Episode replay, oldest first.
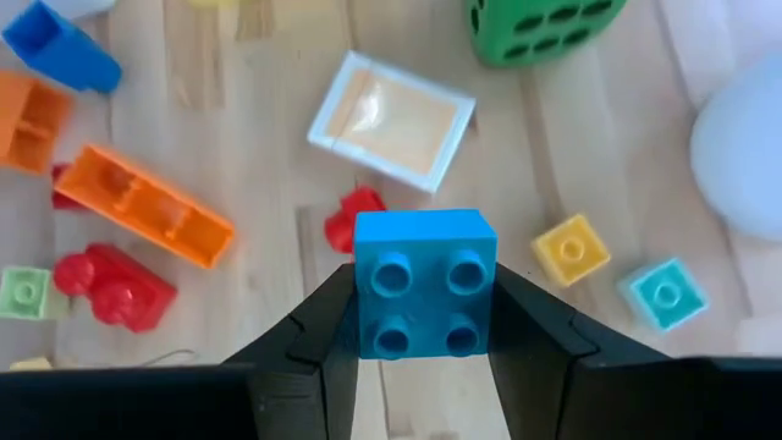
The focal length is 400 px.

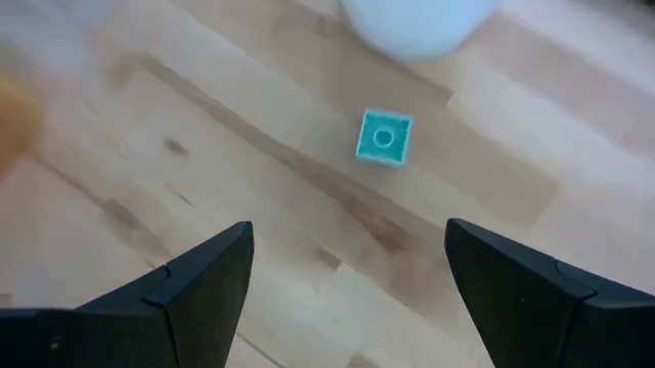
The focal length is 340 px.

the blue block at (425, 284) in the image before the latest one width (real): 31 millimetres
